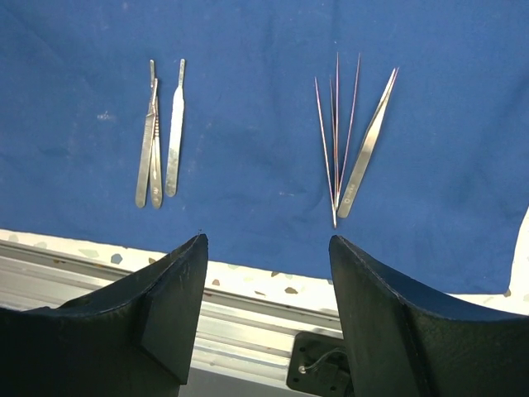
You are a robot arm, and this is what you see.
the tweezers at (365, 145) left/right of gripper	right
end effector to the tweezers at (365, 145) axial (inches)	5
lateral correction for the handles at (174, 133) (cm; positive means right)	-9
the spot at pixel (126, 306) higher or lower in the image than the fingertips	lower
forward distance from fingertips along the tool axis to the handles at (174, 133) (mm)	158
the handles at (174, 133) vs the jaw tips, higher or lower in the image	higher
